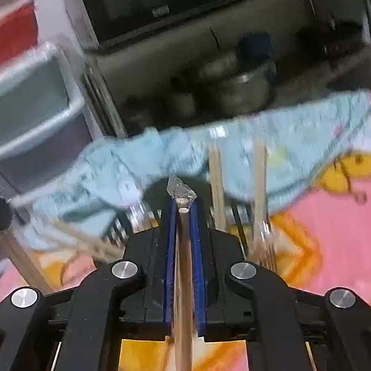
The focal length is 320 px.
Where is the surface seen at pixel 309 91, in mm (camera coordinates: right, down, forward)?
(451, -323, 1061)

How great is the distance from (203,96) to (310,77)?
1.424 feet

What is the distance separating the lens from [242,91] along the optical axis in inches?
37.78

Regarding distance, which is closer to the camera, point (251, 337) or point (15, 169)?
point (251, 337)

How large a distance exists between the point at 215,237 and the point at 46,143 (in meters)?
0.816

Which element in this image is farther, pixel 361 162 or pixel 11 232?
pixel 361 162

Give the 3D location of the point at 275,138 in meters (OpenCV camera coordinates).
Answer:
(0.164, -0.082, 0.560)

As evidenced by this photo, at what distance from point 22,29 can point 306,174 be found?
750 mm

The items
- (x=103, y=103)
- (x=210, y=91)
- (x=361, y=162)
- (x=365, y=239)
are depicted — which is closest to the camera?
(x=365, y=239)

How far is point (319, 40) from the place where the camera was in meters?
1.164

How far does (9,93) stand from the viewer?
0.692 metres

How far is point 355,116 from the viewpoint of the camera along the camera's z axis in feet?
1.765

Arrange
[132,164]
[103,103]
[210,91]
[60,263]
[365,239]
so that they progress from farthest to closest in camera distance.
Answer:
[210,91]
[103,103]
[132,164]
[60,263]
[365,239]

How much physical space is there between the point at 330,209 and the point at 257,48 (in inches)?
33.87

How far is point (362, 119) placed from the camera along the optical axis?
1.741 ft

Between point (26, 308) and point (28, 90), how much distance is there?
0.785 m

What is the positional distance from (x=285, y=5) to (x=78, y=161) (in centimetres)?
121.1

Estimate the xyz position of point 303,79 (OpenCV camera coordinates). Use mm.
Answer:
(453, -387, 1110)

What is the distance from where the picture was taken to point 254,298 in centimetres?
7.7

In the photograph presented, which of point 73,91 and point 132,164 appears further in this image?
point 73,91

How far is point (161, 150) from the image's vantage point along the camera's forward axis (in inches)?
24.39

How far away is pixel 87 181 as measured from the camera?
0.605 metres

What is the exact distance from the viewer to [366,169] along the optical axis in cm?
44.0
